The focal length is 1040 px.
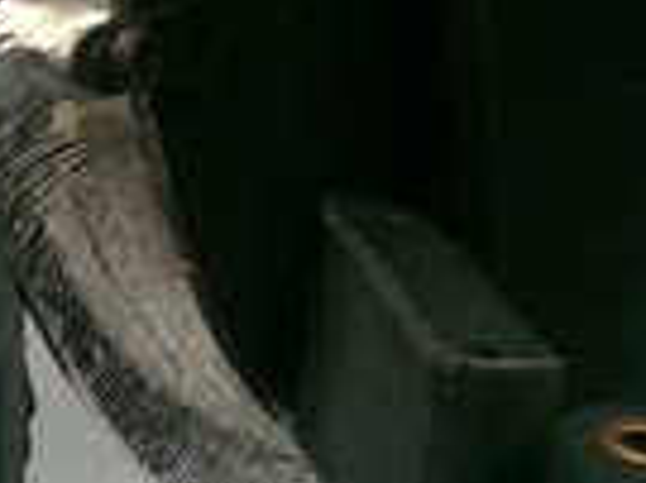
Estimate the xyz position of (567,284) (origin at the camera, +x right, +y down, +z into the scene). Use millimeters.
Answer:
(26, 5, 123)

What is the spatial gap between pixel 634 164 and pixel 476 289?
0.049 meters

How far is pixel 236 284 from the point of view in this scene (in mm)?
100

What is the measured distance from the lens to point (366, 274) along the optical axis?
94mm

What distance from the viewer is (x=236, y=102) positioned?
97mm

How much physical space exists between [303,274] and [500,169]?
0.079 ft

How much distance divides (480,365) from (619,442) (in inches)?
0.45

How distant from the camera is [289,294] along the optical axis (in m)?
0.105

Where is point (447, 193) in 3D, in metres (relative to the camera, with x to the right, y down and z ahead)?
(0.013, -0.005, 0.119)

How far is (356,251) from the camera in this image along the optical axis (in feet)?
0.318

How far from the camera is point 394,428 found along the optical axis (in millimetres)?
87

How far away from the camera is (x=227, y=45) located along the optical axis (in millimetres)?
96

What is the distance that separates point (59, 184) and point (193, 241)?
0.013 metres

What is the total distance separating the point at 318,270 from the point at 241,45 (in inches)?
0.89

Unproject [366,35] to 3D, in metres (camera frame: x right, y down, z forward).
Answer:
(0.004, -0.020, 0.108)

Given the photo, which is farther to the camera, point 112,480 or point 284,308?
point 112,480

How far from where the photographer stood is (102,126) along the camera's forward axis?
9.0 centimetres

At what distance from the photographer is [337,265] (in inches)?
3.91

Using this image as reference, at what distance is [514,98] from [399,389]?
4.2cm
